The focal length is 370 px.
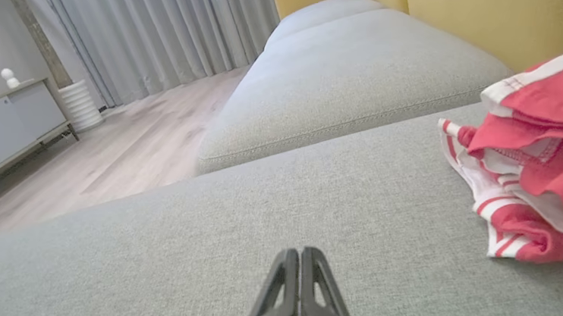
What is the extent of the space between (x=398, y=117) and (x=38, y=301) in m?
0.516

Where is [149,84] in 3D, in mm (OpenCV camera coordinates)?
(-1268, -685, 3844)

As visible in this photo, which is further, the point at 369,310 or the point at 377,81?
the point at 377,81

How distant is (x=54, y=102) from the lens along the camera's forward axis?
281.9cm

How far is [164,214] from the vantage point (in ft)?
1.209

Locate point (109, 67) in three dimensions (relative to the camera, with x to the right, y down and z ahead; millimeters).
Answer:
(-1618, -836, 3807)

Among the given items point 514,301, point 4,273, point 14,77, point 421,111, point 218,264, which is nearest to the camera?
point 514,301

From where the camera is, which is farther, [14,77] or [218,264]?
[14,77]

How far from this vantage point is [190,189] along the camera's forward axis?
41.6cm

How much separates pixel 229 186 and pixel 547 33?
508mm

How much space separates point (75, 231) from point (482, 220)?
393 millimetres

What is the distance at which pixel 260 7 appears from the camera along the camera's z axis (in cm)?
350.8

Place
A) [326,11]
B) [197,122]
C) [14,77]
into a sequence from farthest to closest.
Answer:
1. [14,77]
2. [197,122]
3. [326,11]

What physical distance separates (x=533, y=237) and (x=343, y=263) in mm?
100

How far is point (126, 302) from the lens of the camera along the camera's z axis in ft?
0.824

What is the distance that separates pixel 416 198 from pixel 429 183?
0.074 ft

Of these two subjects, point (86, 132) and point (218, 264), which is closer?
point (218, 264)

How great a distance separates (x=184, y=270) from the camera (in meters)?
0.263

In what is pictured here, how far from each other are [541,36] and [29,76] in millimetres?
3427

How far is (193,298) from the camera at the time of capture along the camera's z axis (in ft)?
0.762

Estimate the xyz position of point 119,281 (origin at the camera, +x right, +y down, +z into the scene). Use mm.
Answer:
(-124, 94, 277)

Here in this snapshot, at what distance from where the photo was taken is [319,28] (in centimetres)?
142.1

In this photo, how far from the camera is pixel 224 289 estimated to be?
23.1cm
